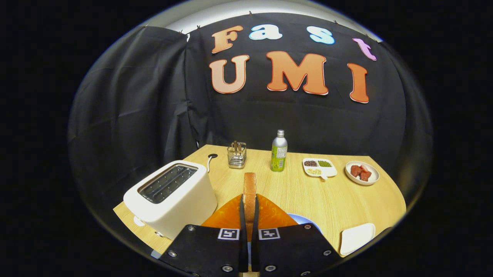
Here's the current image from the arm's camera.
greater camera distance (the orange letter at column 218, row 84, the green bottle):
the orange letter
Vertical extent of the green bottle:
0.189 m
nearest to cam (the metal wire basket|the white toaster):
the white toaster
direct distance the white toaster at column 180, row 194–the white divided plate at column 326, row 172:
0.552 m
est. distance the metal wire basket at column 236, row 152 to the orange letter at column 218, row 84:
0.626 m
